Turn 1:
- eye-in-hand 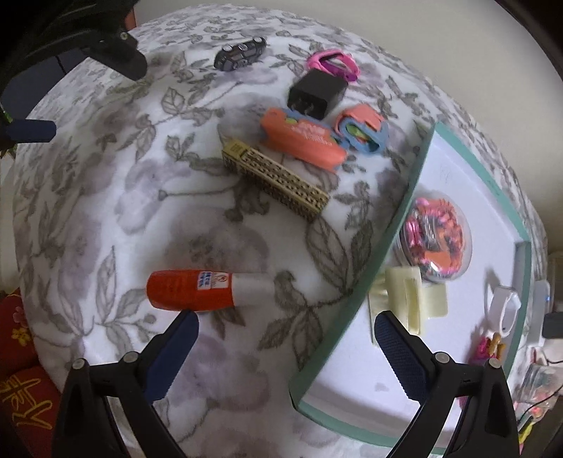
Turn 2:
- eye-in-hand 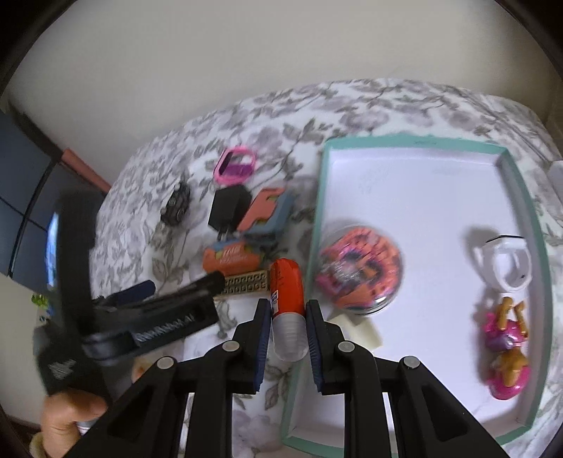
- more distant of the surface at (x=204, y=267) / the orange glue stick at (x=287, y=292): the surface at (x=204, y=267)
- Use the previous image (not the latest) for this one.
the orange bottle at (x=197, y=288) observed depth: 111 millimeters
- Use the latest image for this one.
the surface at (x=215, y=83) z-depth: 405 millimeters
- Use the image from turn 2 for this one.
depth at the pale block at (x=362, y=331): 136 millimeters
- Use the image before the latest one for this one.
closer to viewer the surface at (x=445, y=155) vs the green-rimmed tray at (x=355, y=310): the green-rimmed tray at (x=355, y=310)
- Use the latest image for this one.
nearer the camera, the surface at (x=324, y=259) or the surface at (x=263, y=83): the surface at (x=324, y=259)
